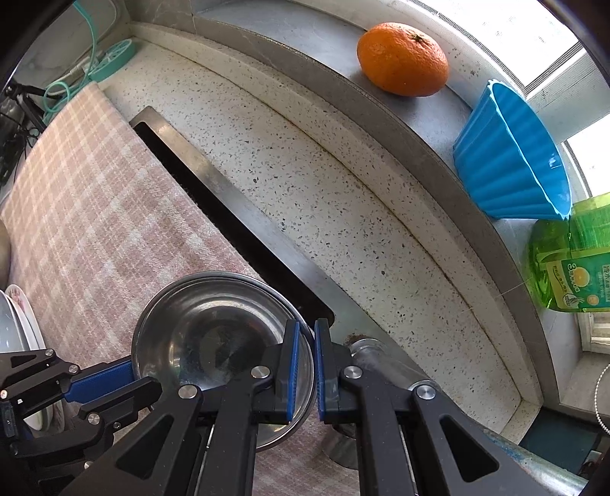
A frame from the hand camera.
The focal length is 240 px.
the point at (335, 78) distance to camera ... 0.150m.
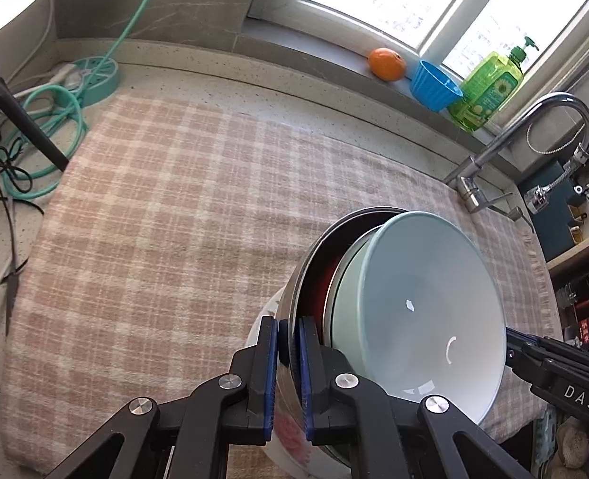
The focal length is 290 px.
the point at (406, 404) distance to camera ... 0.071m.
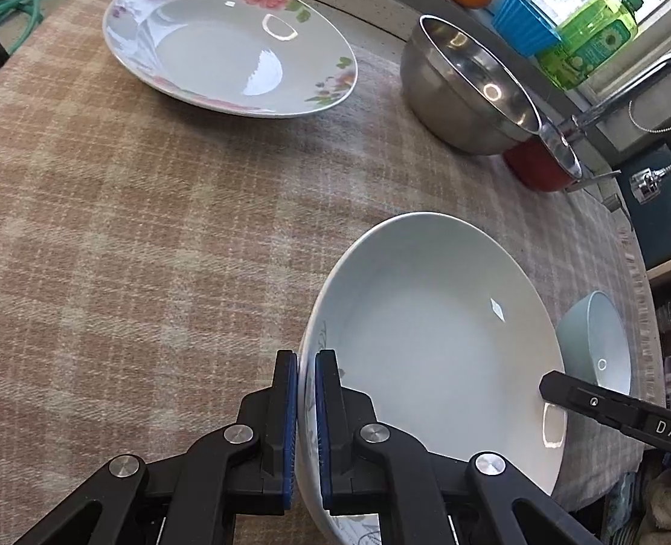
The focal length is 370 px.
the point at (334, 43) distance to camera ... 0.251m.
